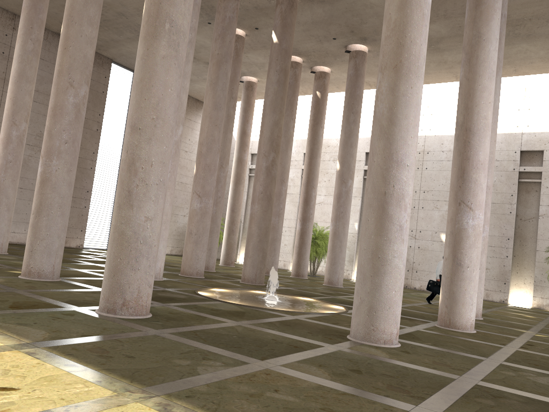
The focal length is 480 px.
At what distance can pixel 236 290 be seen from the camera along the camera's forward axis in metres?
13.5

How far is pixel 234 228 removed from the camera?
2580cm

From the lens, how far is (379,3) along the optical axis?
56.3 feet

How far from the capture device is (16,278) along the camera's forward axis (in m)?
10.3

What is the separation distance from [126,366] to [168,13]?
18.5ft

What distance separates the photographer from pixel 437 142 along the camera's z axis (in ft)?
82.6

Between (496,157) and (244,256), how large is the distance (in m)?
14.5

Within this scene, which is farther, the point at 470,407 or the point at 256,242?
the point at 256,242

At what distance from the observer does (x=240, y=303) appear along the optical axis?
1073cm

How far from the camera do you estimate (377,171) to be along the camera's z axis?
797 centimetres

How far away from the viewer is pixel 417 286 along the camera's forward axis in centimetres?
2473

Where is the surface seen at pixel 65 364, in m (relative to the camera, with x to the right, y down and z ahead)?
(-2.02, 1.53, 4.60)

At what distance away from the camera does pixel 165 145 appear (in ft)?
25.5

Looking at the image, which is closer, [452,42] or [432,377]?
[432,377]

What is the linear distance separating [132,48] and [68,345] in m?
21.9

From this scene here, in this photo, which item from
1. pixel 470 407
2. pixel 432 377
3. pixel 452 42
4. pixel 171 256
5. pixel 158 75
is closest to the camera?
pixel 470 407

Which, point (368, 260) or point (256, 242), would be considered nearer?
point (368, 260)

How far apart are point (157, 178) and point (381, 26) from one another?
14.4 m

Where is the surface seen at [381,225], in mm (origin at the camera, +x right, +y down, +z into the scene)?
(1763, 312, 7797)

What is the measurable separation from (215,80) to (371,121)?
13290mm

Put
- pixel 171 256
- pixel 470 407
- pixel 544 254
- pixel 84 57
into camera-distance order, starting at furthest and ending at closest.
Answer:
pixel 171 256
pixel 544 254
pixel 84 57
pixel 470 407

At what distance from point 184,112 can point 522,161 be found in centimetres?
1711

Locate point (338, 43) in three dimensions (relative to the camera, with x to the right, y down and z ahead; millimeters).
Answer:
(2804, -7122, 20809)
